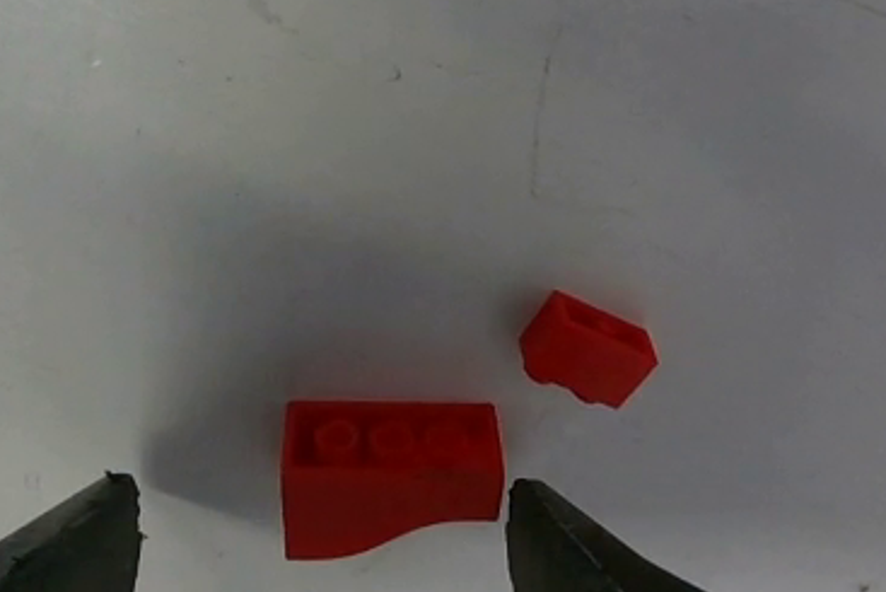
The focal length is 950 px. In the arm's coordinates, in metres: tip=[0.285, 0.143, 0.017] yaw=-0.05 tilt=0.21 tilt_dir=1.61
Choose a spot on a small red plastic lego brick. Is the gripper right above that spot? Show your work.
Small red plastic lego brick: pixel (372, 472)
Where the gripper would land: (318, 499)
Error right in the image ~ 0.008 m
Error up in the image ~ 0.012 m
Image right, in the arm's axes = (cos(yaw), sin(yaw)) = (cos(-0.05), sin(-0.05)) = (0.999, -0.050)
Image up, in the arm's axes = (-sin(yaw), cos(yaw)) = (0.050, 0.999)
Move = error right * image right + error up * image up = 0.008 * (0.999, -0.050) + 0.012 * (0.050, 0.999) = (0.009, 0.012) m
Goal = tip + move = (0.285, 0.143) + (0.009, 0.012) = (0.294, 0.155) m
Length of the move = sqrt(0.009**2 + 0.012**2) = 0.015 m
Lined up (within 0.02 m)? 0.015 < 0.02, so yes
